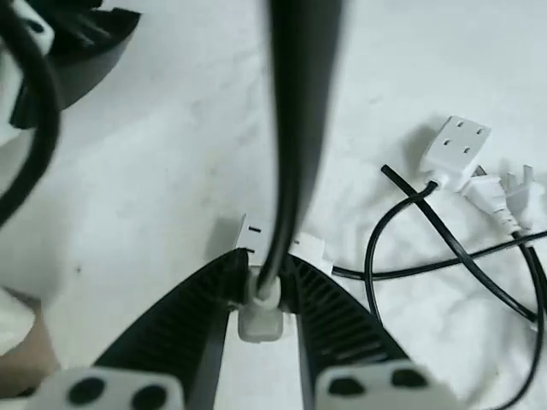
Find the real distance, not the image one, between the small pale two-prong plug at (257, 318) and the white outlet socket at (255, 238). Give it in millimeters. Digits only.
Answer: 110
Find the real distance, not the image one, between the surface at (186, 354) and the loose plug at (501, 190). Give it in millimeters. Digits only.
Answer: 234
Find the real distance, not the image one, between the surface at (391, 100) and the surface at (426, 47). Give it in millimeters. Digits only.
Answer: 60
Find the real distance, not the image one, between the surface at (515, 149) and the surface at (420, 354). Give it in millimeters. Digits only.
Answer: 152
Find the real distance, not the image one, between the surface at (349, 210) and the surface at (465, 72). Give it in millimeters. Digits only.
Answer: 145
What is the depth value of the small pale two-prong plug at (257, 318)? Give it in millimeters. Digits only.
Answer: 117
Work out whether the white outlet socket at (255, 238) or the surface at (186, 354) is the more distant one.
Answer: white outlet socket at (255, 238)
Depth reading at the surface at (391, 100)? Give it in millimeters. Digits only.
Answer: 273
